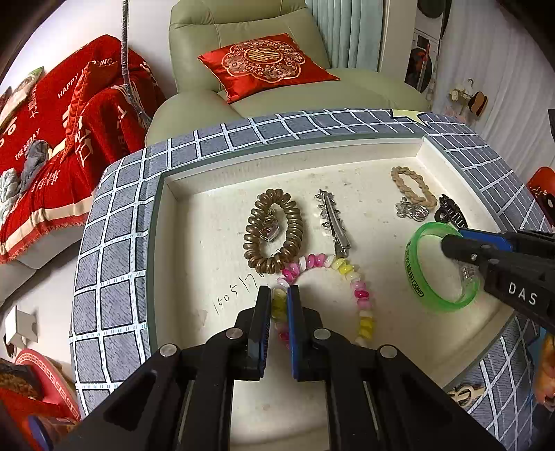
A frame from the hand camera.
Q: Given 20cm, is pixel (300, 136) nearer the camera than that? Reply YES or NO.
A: NO
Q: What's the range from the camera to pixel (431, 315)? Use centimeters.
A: 11.7cm
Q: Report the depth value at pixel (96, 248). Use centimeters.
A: 15.3cm
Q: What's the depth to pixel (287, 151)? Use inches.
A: 7.0in
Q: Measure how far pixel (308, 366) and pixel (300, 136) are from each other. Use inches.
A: 9.8in
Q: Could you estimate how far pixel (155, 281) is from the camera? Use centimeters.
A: 11.2cm
